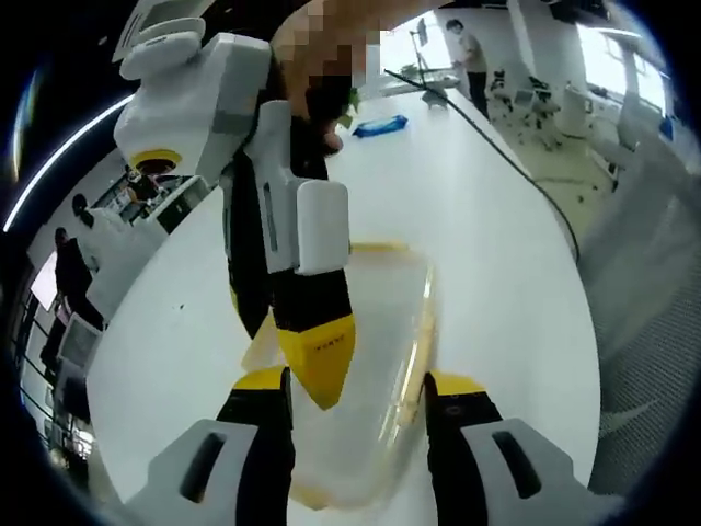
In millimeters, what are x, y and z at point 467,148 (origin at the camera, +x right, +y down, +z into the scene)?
(239, -252, 421)

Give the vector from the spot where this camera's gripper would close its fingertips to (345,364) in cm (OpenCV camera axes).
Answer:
(-0.3, -0.5, -2.6)

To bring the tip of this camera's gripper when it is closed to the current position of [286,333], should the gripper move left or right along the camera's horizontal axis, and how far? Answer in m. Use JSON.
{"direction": "left", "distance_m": 0.026}

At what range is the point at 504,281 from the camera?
19.7 centimetres

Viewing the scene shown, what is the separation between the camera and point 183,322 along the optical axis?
1.010 ft

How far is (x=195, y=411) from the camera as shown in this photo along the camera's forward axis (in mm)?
186

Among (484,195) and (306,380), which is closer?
(306,380)

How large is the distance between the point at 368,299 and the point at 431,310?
0.07 metres

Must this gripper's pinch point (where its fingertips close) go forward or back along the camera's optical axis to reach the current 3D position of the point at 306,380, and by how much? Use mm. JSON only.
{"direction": "back", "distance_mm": 33}

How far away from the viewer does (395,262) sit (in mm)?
260

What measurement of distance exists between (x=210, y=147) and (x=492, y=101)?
3.36 meters

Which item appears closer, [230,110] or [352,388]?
[230,110]

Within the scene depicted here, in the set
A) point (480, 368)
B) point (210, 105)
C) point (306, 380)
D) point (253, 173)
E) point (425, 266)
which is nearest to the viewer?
point (210, 105)

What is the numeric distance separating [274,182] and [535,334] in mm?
217

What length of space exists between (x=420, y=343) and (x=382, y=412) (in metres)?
0.07

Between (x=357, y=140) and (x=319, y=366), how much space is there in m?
0.72

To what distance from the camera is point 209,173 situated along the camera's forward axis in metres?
0.10

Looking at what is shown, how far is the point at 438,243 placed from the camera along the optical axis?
0.26 meters

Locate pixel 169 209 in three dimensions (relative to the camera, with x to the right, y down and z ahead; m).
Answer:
(-2.635, -0.760, 2.395)

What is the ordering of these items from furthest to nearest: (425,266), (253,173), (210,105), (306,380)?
(425,266)
(253,173)
(306,380)
(210,105)

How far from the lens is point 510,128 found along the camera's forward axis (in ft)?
7.09

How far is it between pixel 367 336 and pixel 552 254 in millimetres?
223

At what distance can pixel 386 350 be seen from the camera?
0.19m

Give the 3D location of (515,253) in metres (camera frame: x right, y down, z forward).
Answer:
(0.173, -0.011, 0.212)

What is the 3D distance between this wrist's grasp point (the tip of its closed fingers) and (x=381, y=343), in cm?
8.0

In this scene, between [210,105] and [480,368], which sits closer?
[210,105]

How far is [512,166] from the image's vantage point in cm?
33.1
